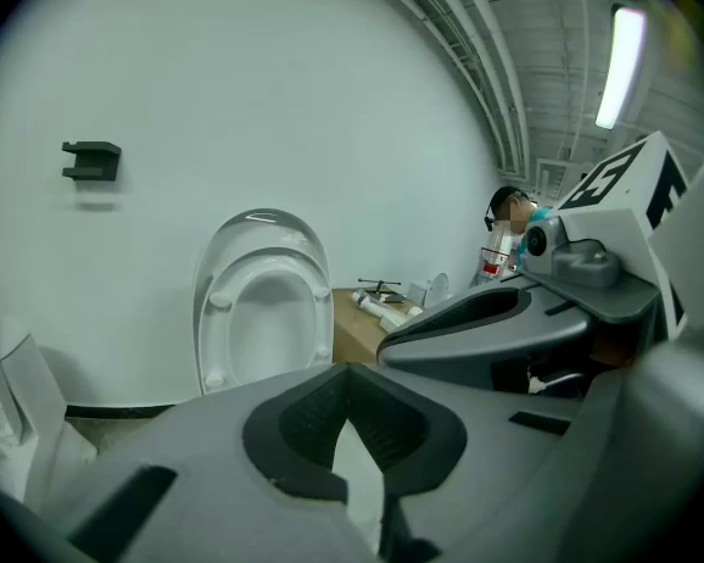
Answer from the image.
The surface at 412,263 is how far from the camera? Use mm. Maybe 1272 mm.
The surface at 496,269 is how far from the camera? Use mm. Maybe 2787 mm.
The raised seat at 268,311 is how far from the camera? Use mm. Maybe 462 mm.
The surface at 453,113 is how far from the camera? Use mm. Maybe 1139 mm.
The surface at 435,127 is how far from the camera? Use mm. Maybe 1036 mm.
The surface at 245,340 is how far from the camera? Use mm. Maybe 430 mm.
